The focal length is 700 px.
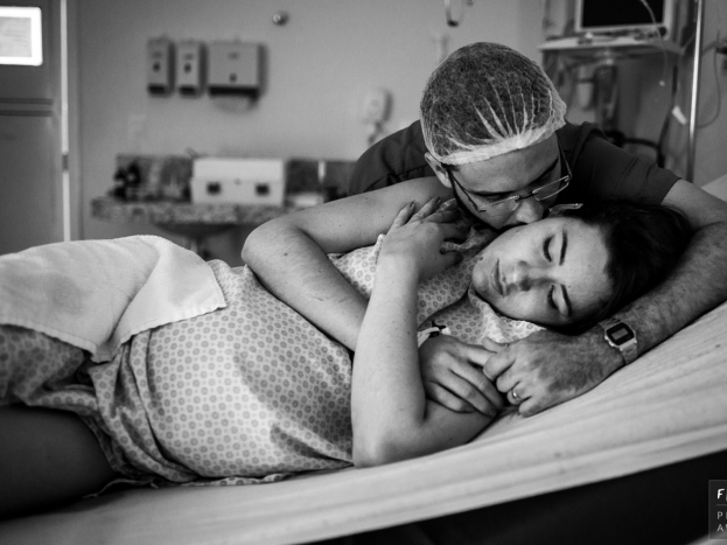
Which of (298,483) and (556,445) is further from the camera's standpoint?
(298,483)

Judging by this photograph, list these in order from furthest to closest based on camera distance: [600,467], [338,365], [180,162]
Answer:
[180,162] > [338,365] > [600,467]

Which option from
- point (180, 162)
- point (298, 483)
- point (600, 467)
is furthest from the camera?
point (180, 162)

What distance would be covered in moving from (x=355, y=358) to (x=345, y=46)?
3293 millimetres

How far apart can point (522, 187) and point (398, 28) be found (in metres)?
2.95

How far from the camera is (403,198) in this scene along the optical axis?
1.46m

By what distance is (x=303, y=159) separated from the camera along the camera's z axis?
4.08 metres

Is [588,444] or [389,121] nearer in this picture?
[588,444]

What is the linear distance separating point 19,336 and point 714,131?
3038 millimetres

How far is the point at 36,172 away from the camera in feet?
13.5

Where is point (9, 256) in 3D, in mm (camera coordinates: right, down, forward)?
(-591, -27, 1190)

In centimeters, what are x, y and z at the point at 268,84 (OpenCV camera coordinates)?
(-55, -108, 407)

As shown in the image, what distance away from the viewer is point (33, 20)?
13.4ft

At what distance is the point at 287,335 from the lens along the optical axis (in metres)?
1.21

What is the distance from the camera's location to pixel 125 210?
3533 mm

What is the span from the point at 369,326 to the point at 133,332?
1.35ft

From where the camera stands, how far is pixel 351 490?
0.85 metres

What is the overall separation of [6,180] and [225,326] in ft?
11.6

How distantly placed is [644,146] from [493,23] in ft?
3.91

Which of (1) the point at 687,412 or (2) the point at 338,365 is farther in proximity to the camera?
(2) the point at 338,365

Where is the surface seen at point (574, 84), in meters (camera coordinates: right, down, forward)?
(1.13, -1.00, 3.74)

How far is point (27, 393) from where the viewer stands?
1.10m

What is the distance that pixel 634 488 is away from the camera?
84 centimetres
